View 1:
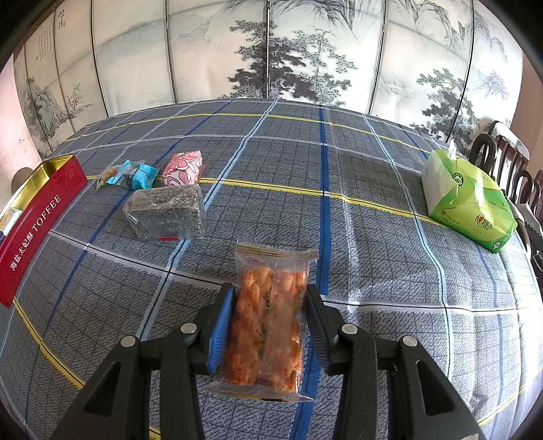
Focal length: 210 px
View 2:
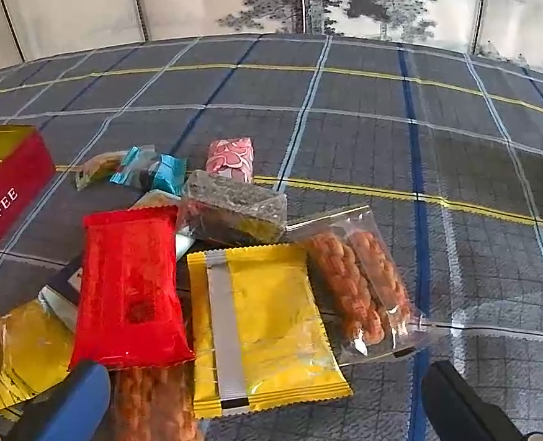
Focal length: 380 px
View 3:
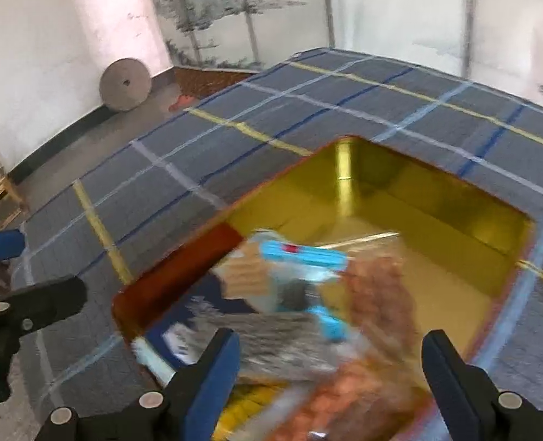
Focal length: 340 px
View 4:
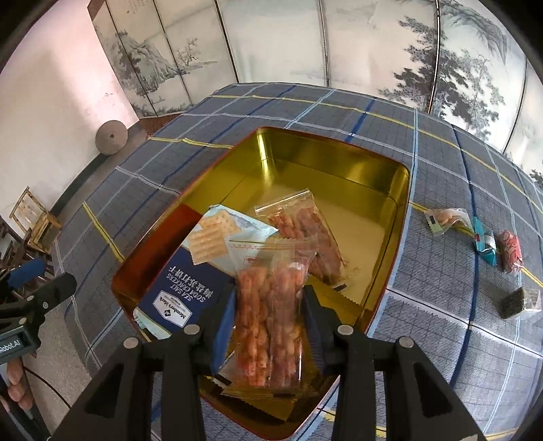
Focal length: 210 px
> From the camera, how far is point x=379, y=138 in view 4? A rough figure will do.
It's about 0.27 m away.
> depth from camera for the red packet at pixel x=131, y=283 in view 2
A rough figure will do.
Around 0.19 m.
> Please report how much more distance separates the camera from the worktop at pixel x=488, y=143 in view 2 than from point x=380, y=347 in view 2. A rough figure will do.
Just about 0.14 m.
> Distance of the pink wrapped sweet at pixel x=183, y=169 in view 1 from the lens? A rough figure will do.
0.18 m or so.
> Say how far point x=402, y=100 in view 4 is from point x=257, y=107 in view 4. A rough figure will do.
I get 0.72 m.
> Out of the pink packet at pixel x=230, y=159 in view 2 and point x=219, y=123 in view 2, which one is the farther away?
Point x=219, y=123 in view 2 sits farther back.
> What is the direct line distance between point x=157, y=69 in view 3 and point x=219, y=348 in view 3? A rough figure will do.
approx 3.25 m
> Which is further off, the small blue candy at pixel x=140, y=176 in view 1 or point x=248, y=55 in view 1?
Point x=248, y=55 in view 1 is farther.
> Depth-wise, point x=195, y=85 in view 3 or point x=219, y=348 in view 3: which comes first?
Point x=219, y=348 in view 3 is in front.
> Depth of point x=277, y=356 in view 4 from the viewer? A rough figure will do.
The depth is 0.09 m.
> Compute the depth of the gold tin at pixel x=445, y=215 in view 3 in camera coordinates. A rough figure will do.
Maybe 0.24 m.
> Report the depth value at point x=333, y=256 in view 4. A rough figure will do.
Somewhere near 0.15 m.
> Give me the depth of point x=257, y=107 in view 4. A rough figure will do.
About 0.38 m from the camera.
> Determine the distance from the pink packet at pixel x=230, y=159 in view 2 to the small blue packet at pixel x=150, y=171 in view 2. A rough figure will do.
Estimated: 0.06 m.
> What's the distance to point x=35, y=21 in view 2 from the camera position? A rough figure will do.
Somewhere near 0.97 m.
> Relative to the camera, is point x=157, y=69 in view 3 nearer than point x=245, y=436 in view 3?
no
